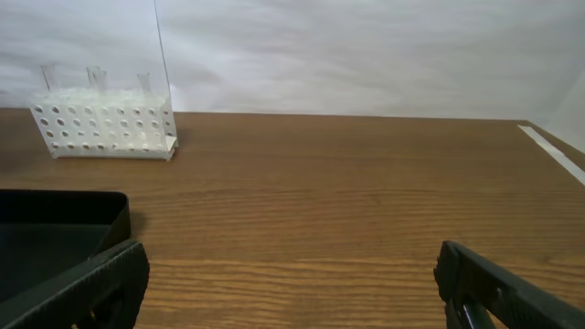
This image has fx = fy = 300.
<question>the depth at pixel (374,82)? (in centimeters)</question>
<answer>61.1 centimeters</answer>
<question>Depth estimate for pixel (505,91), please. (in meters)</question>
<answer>0.639 meters</answer>
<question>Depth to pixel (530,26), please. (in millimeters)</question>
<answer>570 millimeters</answer>
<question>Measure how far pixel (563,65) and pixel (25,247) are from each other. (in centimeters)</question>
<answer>94.1 centimeters</answer>
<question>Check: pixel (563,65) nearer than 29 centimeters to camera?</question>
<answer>No</answer>
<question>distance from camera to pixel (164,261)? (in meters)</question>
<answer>0.300 meters</answer>
